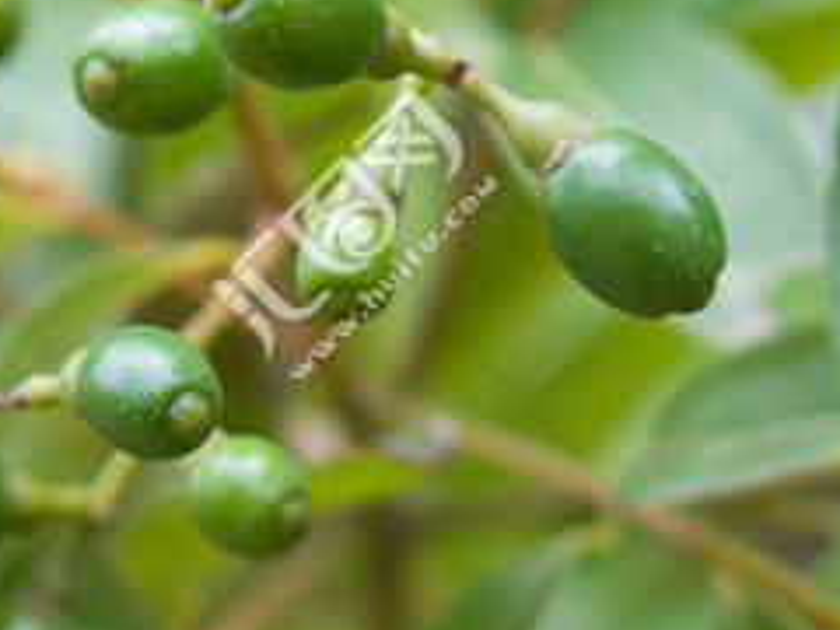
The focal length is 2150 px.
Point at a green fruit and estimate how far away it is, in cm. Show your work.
Pixel: (635, 225)
Opposite edges: (568, 152), (705, 302)
Size in pixels = sqrt((705 - 568)^2 + (302 - 152)^2) = 203 px
Actual size ≈ 1.2 cm
Distance from the camera = focal length * actual size / size in pixels = 2150 * 1.2 / 203 = 12.7 cm
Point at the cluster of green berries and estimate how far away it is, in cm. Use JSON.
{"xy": [582, 173], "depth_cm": 12.6}
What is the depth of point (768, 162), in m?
0.192
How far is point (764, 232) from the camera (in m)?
0.188
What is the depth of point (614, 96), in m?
0.198
